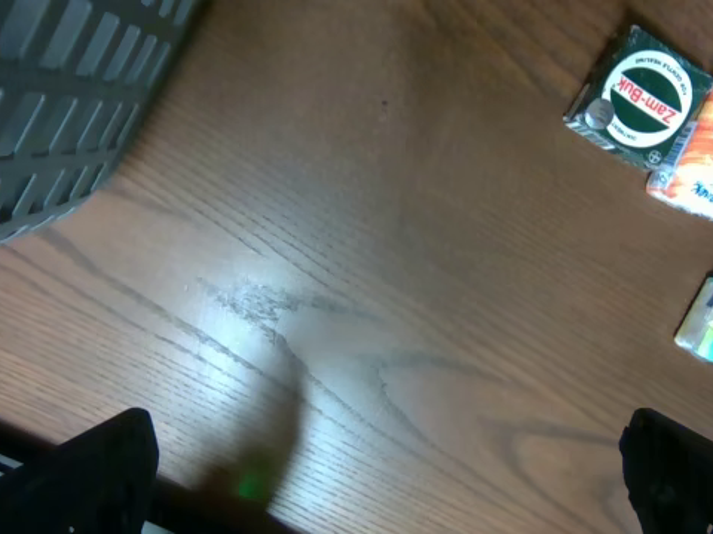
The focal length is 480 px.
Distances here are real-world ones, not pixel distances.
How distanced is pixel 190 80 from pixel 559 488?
39.5cm

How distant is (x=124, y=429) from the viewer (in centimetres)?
9.1

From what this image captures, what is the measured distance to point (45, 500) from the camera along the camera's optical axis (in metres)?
0.073

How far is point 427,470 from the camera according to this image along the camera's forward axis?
364mm

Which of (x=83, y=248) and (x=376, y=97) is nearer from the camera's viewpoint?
(x=376, y=97)

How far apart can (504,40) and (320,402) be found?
27.5cm

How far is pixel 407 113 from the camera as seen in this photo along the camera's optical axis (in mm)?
307

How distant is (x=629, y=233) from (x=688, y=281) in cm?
5.9

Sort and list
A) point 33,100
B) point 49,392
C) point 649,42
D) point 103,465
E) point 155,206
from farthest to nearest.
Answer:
point 49,392 > point 155,206 > point 649,42 > point 33,100 > point 103,465

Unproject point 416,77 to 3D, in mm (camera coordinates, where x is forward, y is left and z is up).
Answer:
(302, -38, 119)

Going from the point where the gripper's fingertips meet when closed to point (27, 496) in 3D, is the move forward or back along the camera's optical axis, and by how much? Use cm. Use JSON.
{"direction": "back", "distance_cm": 2.5}

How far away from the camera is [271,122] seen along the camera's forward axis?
0.311m

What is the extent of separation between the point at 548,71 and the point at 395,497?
1.065ft

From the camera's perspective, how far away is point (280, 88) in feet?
1.003

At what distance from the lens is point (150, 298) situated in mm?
339

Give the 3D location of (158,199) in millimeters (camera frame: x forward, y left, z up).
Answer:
(324, 129, 44)

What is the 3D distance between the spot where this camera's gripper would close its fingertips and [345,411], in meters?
0.270

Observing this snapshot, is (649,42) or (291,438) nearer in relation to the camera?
(649,42)

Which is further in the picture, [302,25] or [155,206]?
[155,206]

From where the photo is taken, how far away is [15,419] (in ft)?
1.191

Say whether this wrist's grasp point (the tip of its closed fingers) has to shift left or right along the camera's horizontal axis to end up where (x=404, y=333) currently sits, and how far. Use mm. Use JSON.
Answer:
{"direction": "right", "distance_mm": 30}

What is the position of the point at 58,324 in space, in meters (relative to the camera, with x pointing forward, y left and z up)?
(0.345, 0.206, -0.040)

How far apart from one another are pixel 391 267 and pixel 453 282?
4.5 cm

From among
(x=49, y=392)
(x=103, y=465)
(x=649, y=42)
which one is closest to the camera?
(x=103, y=465)

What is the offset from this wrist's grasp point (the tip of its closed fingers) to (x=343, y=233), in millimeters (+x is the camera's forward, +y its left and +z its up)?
(230, 13, 56)

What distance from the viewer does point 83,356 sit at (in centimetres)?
35.0

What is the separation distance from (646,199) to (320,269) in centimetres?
22.7
